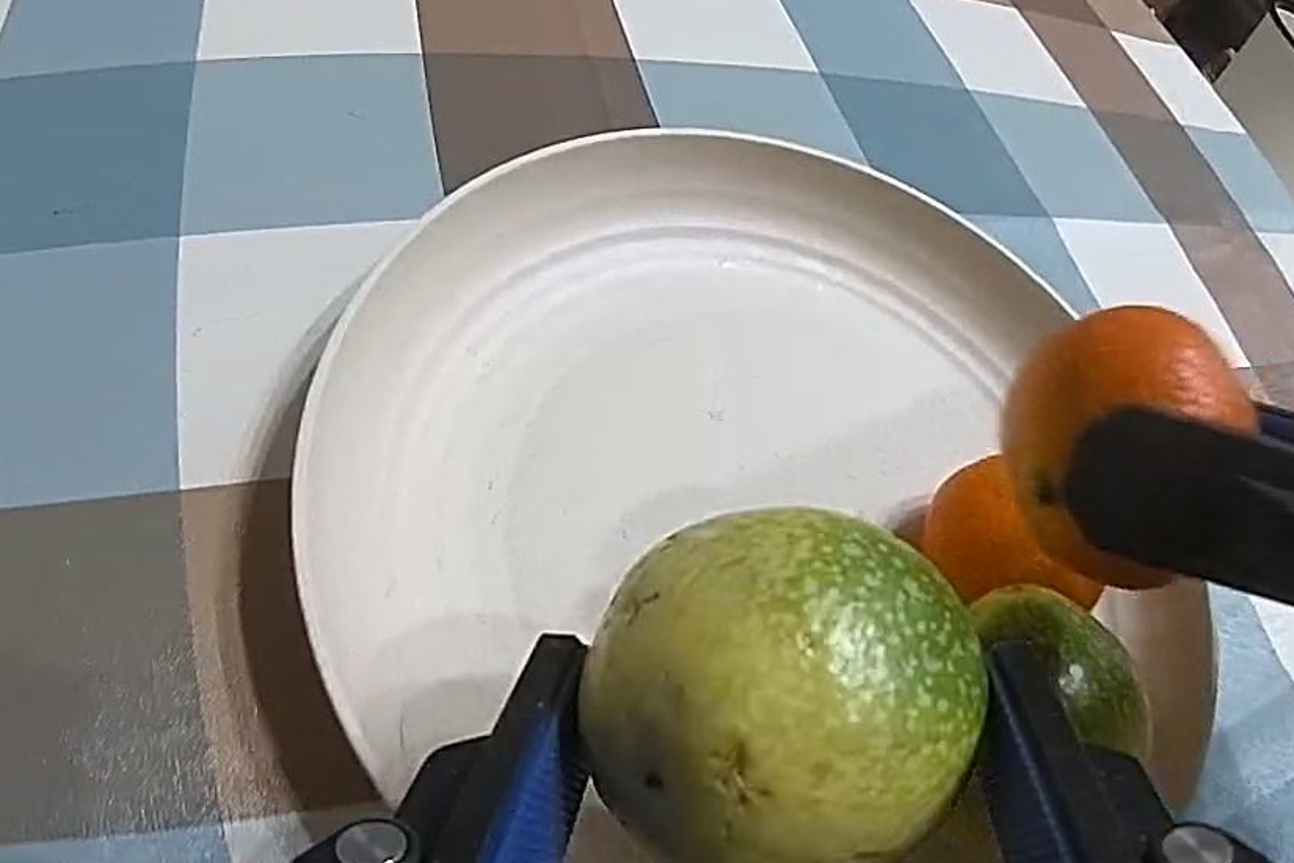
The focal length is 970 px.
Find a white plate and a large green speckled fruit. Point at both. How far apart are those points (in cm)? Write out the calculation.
White plate: at (640, 331), depth: about 21.4 cm
Large green speckled fruit: at (780, 706), depth: about 9.2 cm
Difference in the image plane: about 5.7 cm
Depth difference = 21.4 - 9.2 = 12.2 cm
Distance = sqrt(difference in the image plane^2 + depth difference^2) = sqrt(5.7^2 + 12.2^2) = 13.5 cm
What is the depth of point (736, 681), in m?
0.093
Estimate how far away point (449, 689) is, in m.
0.156
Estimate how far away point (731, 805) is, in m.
0.091
